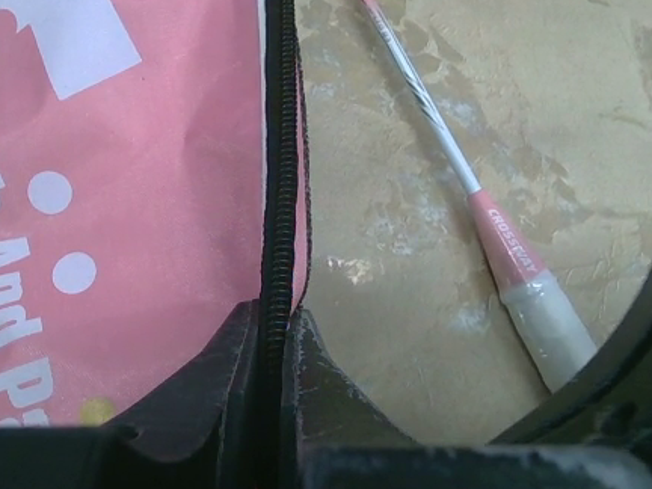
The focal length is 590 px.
What is the true 3D distance from the spot at pixel (433,284) to the spot at pixel (171,212)? I need it in metres.
Answer:
0.133 m
Which one's further back, the spot at pixel (104,82) or the spot at pixel (500,121)?
Answer:
the spot at pixel (500,121)
How far off is the spot at pixel (500,121) from the spot at pixel (104,82)? I need it in metres.
Answer:
0.199 m
Let me check the distance from the spot at pixel (468,275) to the spot at pixel (18,355). I need it in metres.
Answer:
0.181 m
Would you say the spot at pixel (375,379) lies more than 0.5 m from where the camera is?
Answer:
no
I want to know how far the spot at pixel (468,275) is from the camera. I need it in metres.
Answer:
0.264 m
